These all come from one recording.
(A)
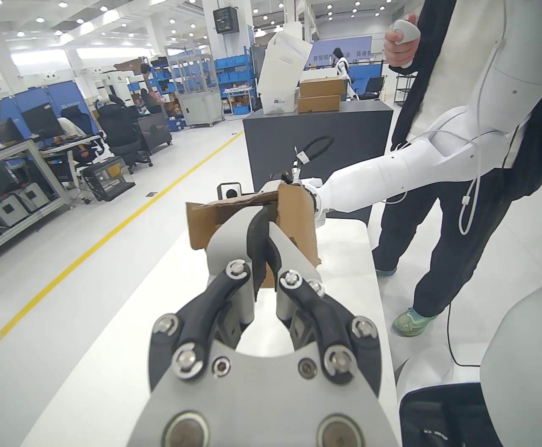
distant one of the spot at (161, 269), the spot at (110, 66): spot at (110, 66)
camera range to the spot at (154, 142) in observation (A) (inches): 154.2
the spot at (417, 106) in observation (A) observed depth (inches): 24.7
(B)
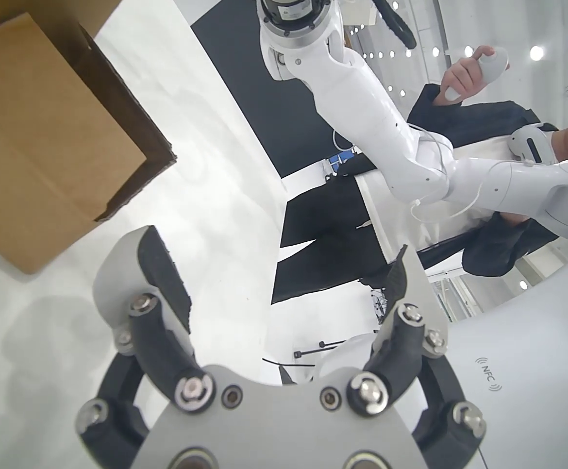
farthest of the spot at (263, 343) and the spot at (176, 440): spot at (263, 343)
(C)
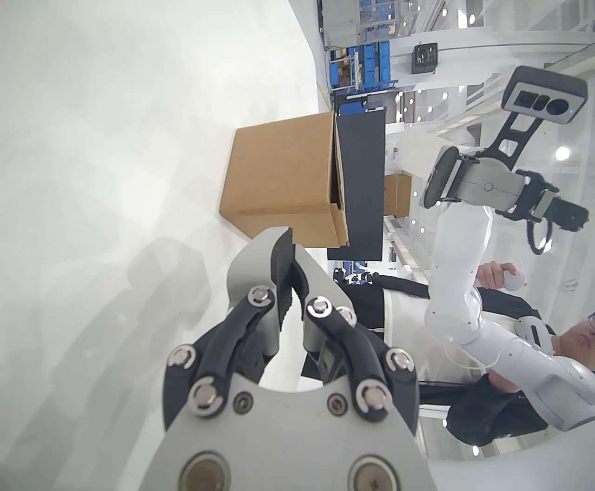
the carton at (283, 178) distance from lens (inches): 6.0
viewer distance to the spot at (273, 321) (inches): 3.3
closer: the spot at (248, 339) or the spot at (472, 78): spot at (248, 339)
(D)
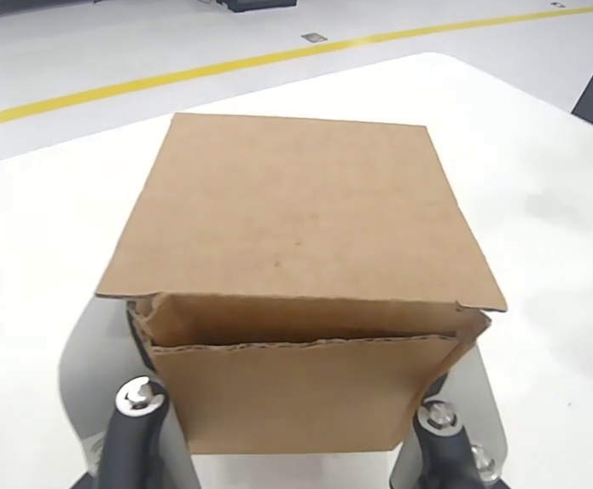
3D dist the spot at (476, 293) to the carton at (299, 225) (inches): 1.6
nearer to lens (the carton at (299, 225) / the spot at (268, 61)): carton at (299, 225)
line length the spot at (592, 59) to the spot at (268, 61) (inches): 92.7
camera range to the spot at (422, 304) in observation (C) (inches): 27.4
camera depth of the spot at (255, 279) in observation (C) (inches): 3.4
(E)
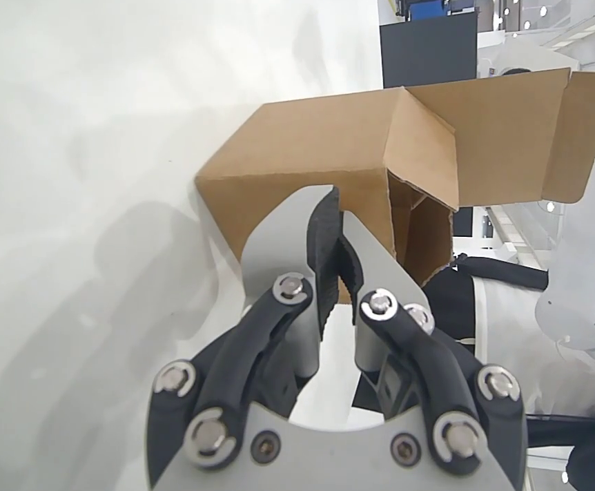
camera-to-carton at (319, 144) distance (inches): 5.3
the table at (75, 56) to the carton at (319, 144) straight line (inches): 3.3
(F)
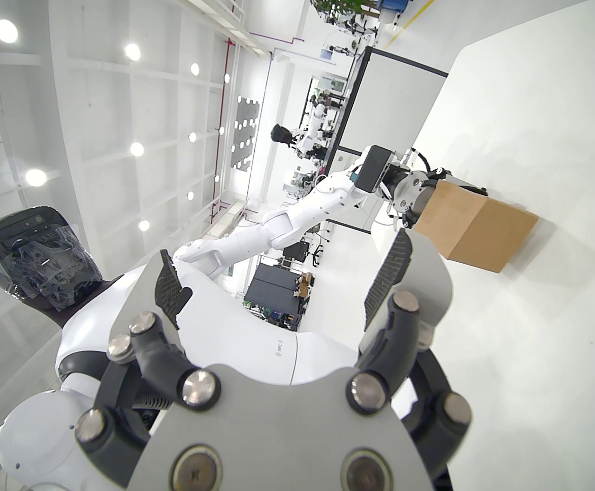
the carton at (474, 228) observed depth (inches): 9.5
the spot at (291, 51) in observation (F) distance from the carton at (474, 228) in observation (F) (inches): 292.4
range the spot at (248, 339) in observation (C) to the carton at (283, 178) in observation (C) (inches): 4.4
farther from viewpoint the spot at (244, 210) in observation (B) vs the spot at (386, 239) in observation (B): spot at (386, 239) in observation (B)
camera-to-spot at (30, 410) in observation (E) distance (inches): 3.6
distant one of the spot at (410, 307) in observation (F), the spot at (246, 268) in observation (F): spot at (246, 268) in observation (F)
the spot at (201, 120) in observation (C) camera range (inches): 5.8
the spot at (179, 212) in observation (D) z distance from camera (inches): 3.9
